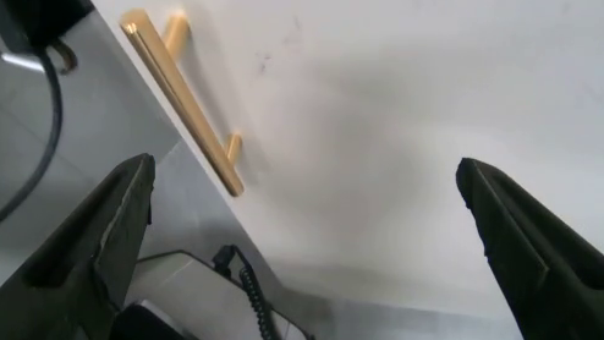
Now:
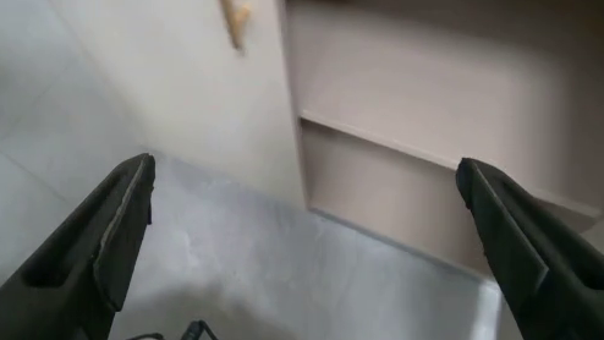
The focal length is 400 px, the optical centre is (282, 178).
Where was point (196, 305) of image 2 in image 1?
[234, 233]
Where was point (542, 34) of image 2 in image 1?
out of view
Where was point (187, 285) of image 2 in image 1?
[227, 213]
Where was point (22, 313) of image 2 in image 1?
on the gripper
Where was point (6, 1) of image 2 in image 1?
out of view
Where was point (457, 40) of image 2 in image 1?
out of view
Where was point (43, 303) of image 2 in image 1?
on the gripper
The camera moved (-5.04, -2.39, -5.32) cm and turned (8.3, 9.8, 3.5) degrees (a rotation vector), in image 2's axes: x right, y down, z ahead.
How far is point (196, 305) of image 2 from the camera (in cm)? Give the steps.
In image 1: (234, 233)
Lens distortion: small
With the camera's turn undone = (234, 233) rotated by (-8.3, -9.8, -3.5) degrees = (165, 302)
Parallax in x = 165 - 196 = -31 px
Pixels from centre = 165 - 282 = -117 px
Depth = (focal length · move right - pixels from centre · move ahead) / parallax = (400 · (-5.04) - (-117) · (-5.32)) / (-31) = (-2016 - 622.44) / (-31) = -2638.44 / (-31) = 85.1 cm
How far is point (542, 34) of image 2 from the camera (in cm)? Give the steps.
In image 1: out of view, so can't triangulate
Depth ≈ 57.9 cm
